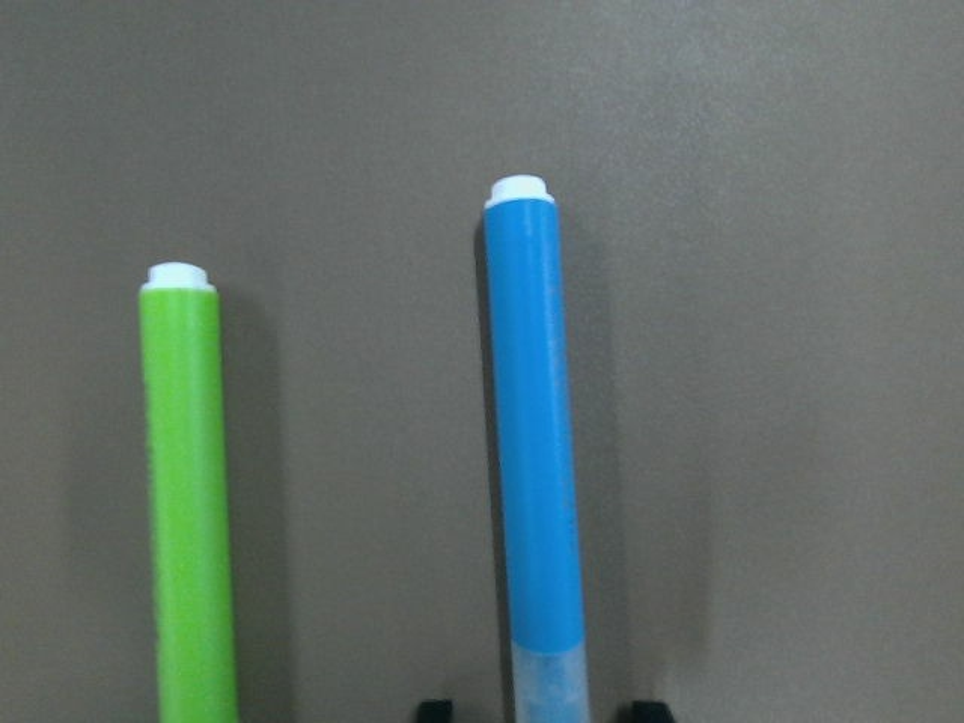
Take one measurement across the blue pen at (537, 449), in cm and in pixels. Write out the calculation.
Real span ≈ 1.4 cm
Edge pixels: (499, 452), (569, 448)
Span in the image = √((569 - 499)² + (452 - 448)²) = 70 px
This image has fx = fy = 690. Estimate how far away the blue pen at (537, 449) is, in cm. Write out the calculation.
Distance from the camera = focal length × real span / span in the image = 690 × 1.4 / 70 = 13.8 cm
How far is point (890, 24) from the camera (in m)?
0.154
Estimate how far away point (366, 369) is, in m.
0.150
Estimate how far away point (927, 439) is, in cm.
15.1
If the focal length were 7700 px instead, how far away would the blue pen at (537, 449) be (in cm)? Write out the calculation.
Distance from the camera = focal length × real span / span in the image = 7700 × 1.4 / 70 = 154.0 cm
